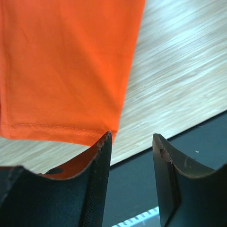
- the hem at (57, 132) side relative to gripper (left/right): left
